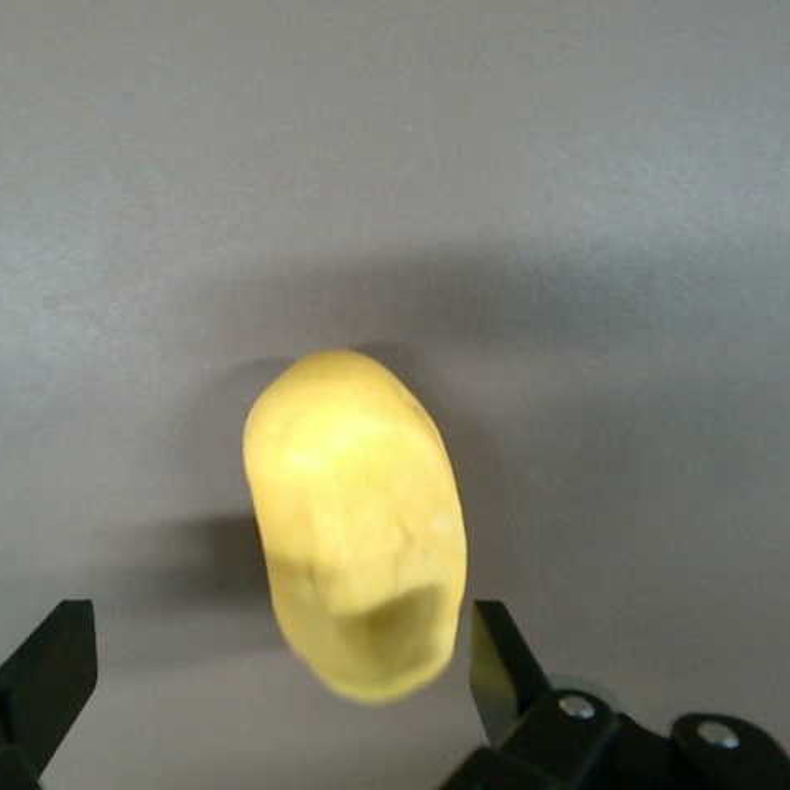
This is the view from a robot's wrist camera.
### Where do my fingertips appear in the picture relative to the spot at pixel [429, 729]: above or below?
above

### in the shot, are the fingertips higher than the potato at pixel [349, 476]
no

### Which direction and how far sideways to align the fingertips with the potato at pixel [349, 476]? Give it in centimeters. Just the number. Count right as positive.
1.6

